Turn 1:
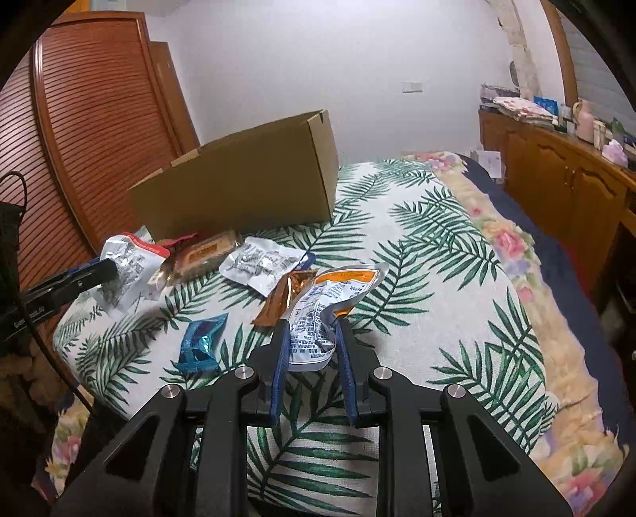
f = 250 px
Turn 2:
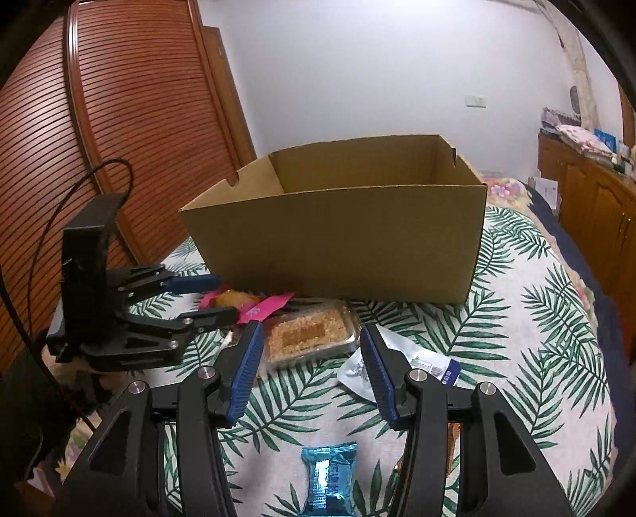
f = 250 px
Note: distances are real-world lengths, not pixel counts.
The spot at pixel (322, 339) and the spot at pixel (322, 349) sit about 1 centimeter from each other.
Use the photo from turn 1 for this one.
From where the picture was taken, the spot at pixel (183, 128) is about 174 centimeters away.
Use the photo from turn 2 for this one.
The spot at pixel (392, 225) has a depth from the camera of 18 centimeters.
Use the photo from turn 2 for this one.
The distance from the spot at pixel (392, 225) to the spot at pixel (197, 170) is 102 centimeters.
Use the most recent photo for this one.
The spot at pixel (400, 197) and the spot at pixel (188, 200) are 97 centimeters apart.
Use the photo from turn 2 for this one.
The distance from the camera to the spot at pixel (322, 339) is 20 centimeters.
